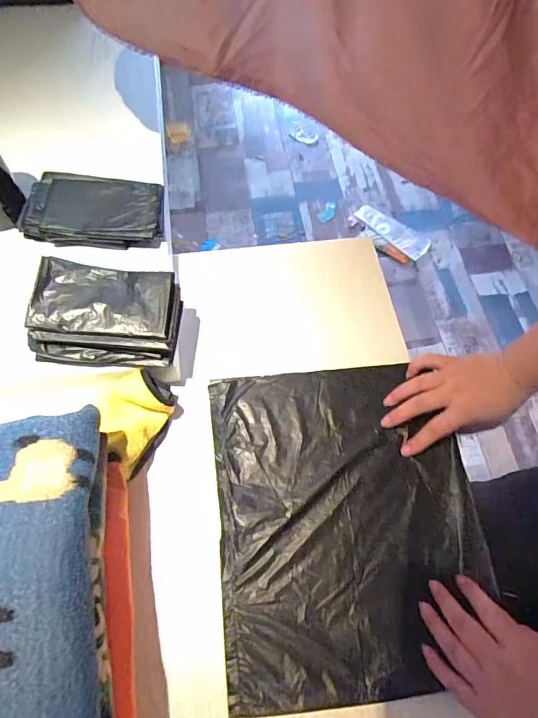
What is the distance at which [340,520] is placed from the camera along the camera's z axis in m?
0.489

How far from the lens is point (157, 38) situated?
1.598 ft

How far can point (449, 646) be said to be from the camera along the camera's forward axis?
0.421 m

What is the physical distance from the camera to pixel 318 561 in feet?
1.539

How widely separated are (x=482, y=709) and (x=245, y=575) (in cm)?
23.7

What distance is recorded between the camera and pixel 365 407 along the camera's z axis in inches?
21.36

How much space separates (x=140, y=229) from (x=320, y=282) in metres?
0.301

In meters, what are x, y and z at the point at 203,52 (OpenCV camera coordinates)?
(-0.077, -0.363, 0.525)

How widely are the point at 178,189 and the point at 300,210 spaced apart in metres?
0.427

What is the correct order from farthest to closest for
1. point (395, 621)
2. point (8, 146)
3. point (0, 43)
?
point (8, 146)
point (0, 43)
point (395, 621)

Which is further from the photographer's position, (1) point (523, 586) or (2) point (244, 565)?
(1) point (523, 586)

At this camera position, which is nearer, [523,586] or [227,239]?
[523,586]

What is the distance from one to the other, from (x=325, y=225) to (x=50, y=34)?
994 mm

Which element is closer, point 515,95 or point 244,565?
point 244,565

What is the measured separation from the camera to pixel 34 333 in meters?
0.465

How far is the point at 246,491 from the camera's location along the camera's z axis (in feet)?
1.619

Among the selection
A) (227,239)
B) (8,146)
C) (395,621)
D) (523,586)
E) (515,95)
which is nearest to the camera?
(395,621)

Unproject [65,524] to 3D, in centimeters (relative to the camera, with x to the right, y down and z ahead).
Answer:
(-14.9, 12.0, 32.3)

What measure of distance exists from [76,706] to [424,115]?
740 millimetres

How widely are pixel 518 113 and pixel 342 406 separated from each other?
49.7 cm

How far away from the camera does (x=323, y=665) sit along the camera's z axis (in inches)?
16.77

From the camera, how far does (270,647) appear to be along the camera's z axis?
1.415 ft

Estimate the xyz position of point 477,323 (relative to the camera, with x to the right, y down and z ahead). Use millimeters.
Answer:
(682, -115, 1450)
